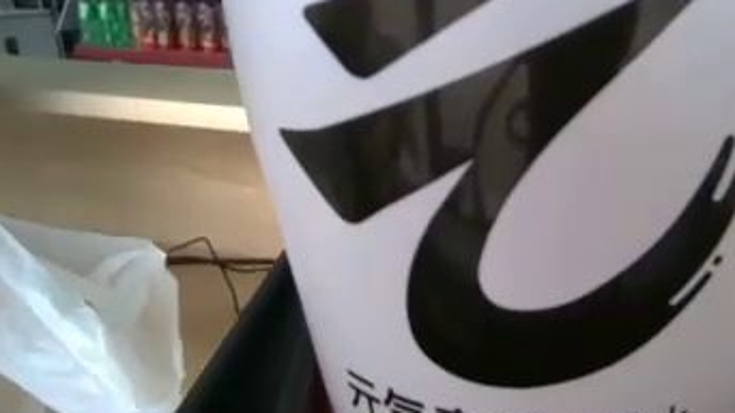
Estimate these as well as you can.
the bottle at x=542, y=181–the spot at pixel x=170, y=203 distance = 69.0 centimeters
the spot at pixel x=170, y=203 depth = 71.8 centimeters
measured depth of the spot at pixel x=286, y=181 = 7.1 centimeters
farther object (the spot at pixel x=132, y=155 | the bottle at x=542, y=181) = The spot at pixel x=132, y=155
